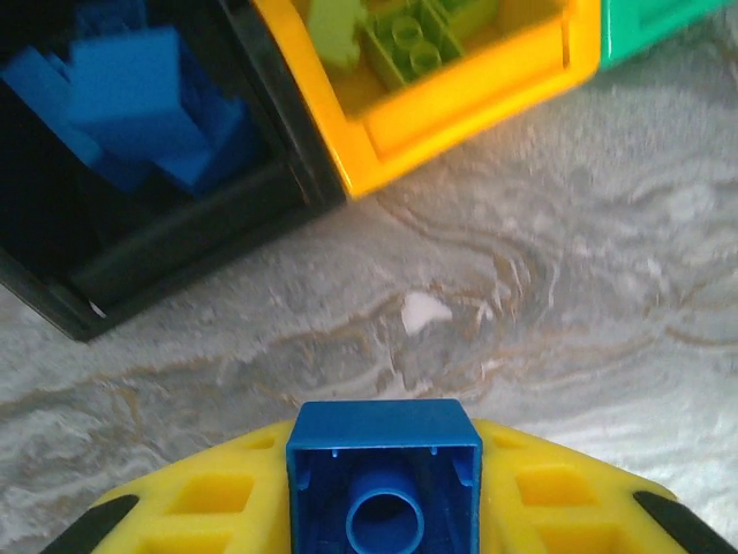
Need depth of point 17,457 from the camera. In mm, please. Tell me briefly. Answer: Roughly 194mm.
From this vantage point, how far off is point 47,227 (mm)? Tell me briefly. Answer: Somewhere near 178mm.
depth from camera for point 649,346
In mm, please. Tell me briefly. Answer: I'd say 193mm.
Assess if point 249,135 is at a larger distance from the camera than point 349,438. Return a boolean. Answer: True
what is distance between point 453,261 and point 249,135
In mm, please. Tell me briefly. Answer: Looks like 105mm.
Depth to point 364,335, please. In mm, please. Tell me briefly. Answer: About 199mm from the camera.
